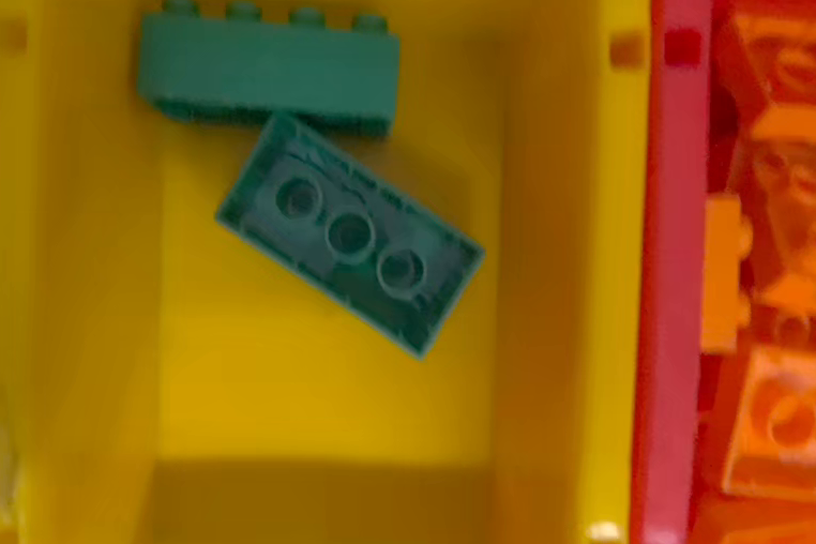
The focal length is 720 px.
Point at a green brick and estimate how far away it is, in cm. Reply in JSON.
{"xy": [232, 69], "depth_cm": 17.5}
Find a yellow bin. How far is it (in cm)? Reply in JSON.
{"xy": [211, 421], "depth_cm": 21.3}
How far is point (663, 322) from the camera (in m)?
0.134
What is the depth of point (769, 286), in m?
0.164
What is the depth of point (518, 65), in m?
0.196
